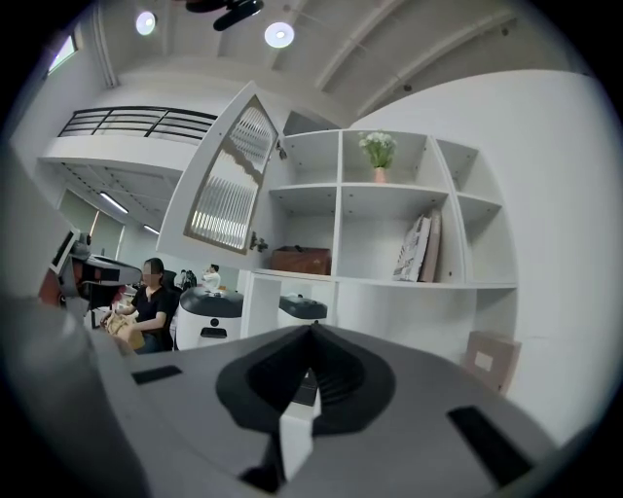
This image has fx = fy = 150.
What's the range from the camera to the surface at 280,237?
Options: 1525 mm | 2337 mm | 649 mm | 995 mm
649 mm
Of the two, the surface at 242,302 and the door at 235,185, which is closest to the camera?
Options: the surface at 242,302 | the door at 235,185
the door at 235,185
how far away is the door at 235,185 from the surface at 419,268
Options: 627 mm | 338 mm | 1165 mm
627 mm
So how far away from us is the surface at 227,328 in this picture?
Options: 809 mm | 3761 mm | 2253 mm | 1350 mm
809 mm
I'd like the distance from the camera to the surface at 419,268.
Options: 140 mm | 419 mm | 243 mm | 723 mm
419 mm
